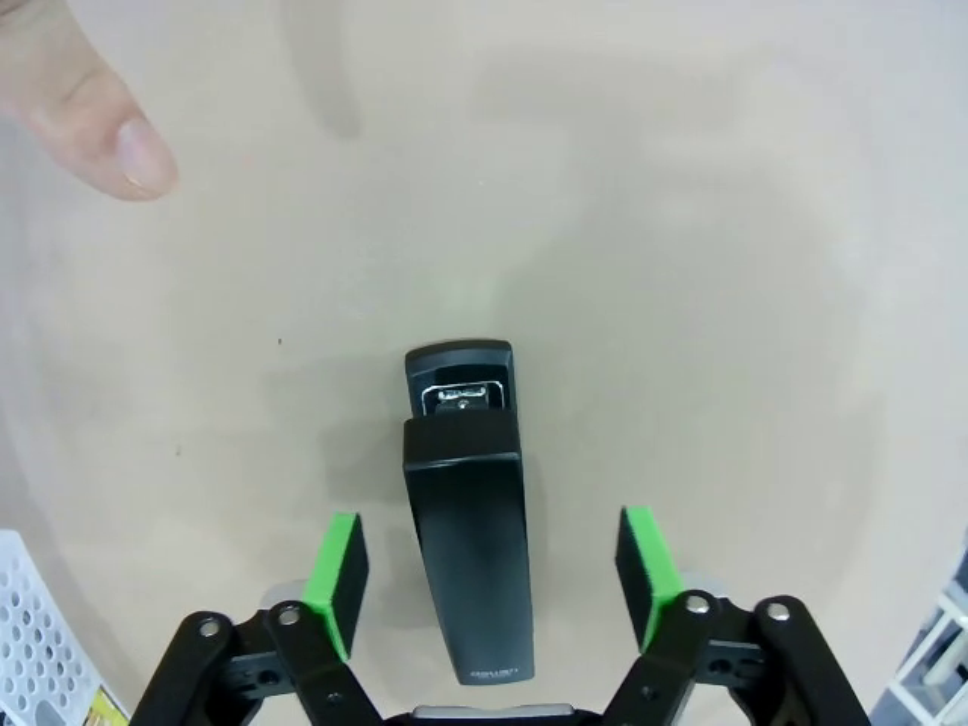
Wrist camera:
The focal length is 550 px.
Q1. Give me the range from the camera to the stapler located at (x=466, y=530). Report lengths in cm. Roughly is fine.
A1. 13 cm

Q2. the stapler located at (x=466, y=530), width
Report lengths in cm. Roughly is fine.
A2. 3 cm

